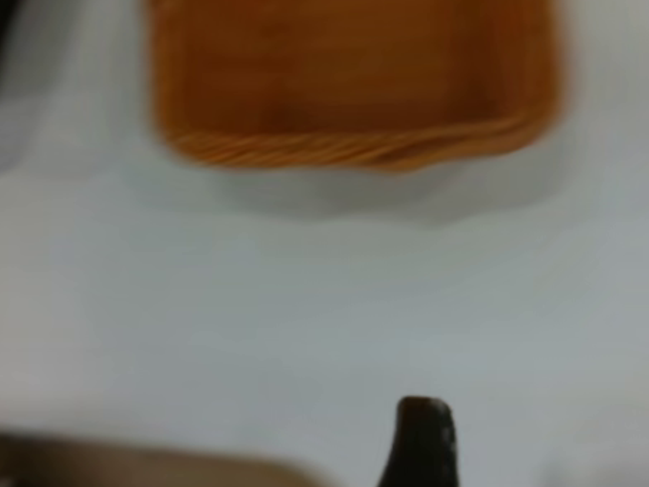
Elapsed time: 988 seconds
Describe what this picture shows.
A blurry view from above shows a woven orange-brown basket on a pale surface, with a dark gripper-like tip and a tan object at the bottom edge.
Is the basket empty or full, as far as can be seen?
The part of the basket in view looks empty.
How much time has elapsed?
The elapsed time is 988 seconds.
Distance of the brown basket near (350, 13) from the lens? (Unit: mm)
505 millimetres or so.
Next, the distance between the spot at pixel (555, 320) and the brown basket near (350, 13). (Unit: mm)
Close to 211 millimetres.
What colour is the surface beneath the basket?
Pale grey or white
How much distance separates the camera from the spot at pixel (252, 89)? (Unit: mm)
Roughly 499 millimetres.
